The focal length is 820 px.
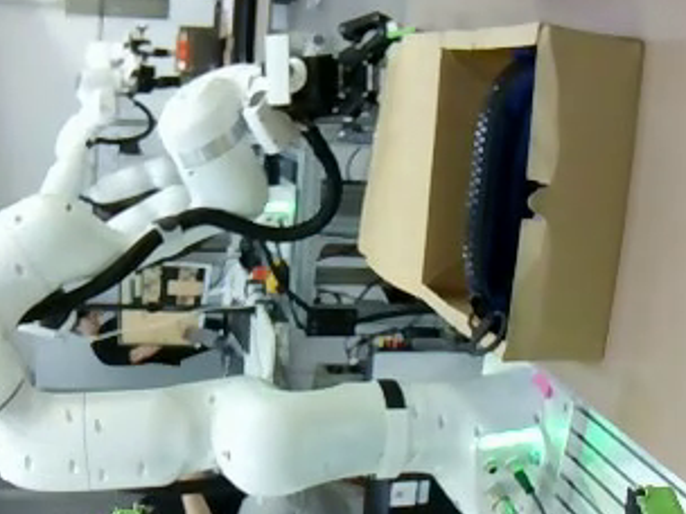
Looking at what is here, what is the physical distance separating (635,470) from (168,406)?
49.3 centimetres

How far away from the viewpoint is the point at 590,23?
61.7cm

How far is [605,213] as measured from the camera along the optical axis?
567mm

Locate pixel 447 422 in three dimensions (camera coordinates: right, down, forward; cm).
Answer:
(12.0, 18.9, 92.4)

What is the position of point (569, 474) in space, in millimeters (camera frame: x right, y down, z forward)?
(256, 243, 886)

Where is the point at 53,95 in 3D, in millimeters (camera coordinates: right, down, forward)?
(-2018, -1144, 5470)

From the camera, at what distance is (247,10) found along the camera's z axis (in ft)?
7.754

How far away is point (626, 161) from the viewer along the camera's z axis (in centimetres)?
56.2

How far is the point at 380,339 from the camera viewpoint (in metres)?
2.631

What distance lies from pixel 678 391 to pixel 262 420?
0.451 meters

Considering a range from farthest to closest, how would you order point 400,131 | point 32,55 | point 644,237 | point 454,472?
point 32,55 > point 454,472 > point 400,131 > point 644,237

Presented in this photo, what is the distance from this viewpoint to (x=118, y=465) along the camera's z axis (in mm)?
842

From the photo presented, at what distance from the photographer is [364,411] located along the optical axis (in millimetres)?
896

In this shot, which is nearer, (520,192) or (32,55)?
(520,192)

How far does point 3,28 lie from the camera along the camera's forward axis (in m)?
5.248

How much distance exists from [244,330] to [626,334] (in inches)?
92.35

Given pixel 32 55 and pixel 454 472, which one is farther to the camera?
pixel 32 55

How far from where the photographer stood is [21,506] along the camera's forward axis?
14.546ft

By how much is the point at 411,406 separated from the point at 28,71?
5.206 meters

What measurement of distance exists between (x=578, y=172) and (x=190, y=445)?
1.696ft

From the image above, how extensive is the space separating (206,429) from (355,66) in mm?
445

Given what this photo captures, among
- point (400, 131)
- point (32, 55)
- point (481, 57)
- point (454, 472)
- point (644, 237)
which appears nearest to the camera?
point (644, 237)
